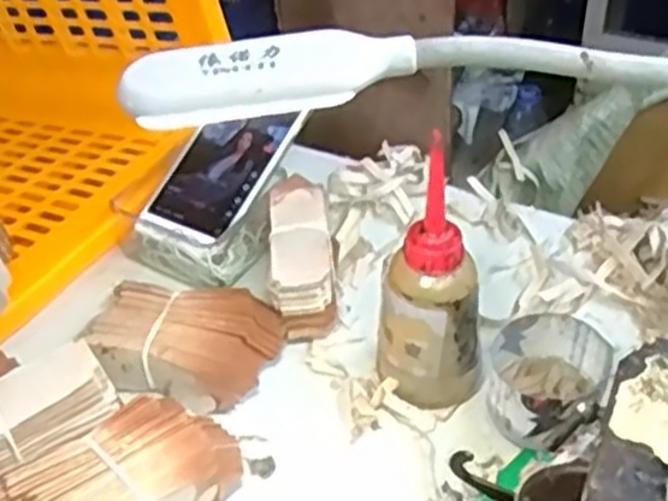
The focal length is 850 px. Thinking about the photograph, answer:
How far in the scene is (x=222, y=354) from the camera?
1.735 feet

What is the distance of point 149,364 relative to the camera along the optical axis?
531 millimetres

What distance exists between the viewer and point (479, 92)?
1.809 metres

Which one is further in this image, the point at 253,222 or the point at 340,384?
the point at 253,222

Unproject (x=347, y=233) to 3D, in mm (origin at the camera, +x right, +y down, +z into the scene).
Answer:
(10, -14, 661)

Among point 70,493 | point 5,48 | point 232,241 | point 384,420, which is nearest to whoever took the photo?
point 70,493

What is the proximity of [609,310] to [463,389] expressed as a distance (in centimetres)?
13.3

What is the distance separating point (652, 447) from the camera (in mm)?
343

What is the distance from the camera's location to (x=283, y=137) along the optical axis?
63.8 centimetres

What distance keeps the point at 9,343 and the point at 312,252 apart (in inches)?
8.70

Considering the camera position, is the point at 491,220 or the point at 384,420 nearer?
the point at 384,420

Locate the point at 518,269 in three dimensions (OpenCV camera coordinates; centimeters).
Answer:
(13.4, 1.4, 61.9)

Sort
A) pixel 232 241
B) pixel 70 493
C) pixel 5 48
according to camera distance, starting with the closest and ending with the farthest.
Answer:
pixel 70 493 < pixel 232 241 < pixel 5 48

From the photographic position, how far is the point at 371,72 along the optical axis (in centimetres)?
24.5

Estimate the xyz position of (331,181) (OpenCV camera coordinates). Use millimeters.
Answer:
(-2, -56, 693)

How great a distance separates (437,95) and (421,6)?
0.233m

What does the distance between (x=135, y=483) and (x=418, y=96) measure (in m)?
1.476

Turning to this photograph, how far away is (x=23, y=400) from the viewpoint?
479 mm

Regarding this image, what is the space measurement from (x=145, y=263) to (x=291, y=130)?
14.7 cm

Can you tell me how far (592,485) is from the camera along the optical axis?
1.095ft

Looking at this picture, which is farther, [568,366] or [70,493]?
[568,366]

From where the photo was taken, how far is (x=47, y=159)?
747mm

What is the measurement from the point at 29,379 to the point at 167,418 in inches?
3.17
